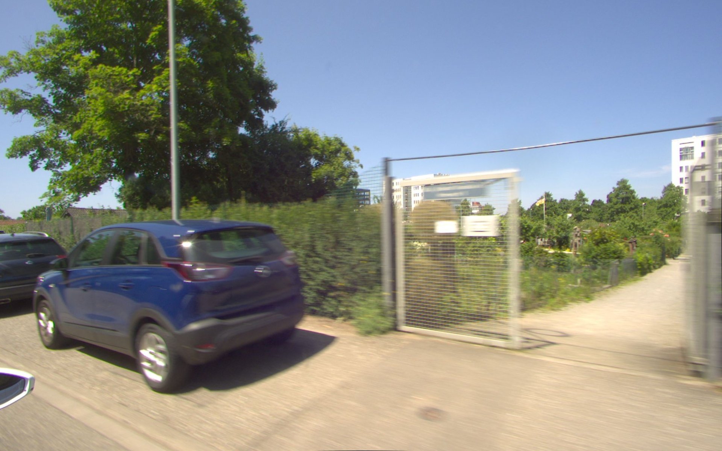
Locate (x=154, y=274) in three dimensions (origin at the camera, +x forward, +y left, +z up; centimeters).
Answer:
(350, 196, -38)

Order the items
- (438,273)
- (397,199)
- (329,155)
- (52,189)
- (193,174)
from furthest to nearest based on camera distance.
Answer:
(329,155), (193,174), (52,189), (438,273), (397,199)

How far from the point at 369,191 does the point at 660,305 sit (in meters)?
11.5

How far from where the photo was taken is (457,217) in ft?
20.8

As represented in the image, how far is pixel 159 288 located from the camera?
3.32m

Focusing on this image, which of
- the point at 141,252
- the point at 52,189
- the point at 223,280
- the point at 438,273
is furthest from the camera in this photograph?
the point at 52,189

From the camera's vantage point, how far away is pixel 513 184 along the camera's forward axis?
428cm

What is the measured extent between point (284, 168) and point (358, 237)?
48.3 ft

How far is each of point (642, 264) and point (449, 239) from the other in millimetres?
21716

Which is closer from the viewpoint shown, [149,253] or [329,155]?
[149,253]

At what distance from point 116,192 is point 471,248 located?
2349 cm

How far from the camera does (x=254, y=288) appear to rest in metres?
3.61

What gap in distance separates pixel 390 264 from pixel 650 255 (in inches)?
1070

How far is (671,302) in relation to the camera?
12299 millimetres

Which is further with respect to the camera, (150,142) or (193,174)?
(193,174)

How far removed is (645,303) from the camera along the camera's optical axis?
11771 mm

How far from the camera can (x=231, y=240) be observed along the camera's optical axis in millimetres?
3737

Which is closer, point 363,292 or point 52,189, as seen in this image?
point 363,292

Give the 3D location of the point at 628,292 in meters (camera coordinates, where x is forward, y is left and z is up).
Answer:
(15.06, -10.89, -2.34)

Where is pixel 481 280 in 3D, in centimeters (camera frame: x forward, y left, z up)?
(943, -306, -117)

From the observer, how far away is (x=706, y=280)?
12.1ft

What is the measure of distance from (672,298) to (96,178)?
23.8 metres

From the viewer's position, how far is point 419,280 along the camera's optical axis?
6.40 m
